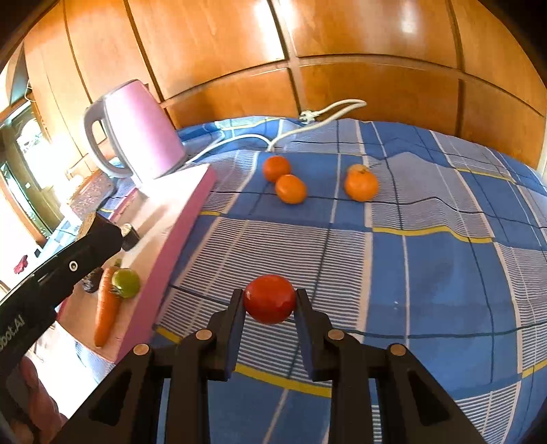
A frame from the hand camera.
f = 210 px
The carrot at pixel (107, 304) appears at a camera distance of 0.173m.
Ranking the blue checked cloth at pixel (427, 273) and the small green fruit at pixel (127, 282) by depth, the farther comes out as the small green fruit.
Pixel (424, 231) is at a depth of 0.175m.
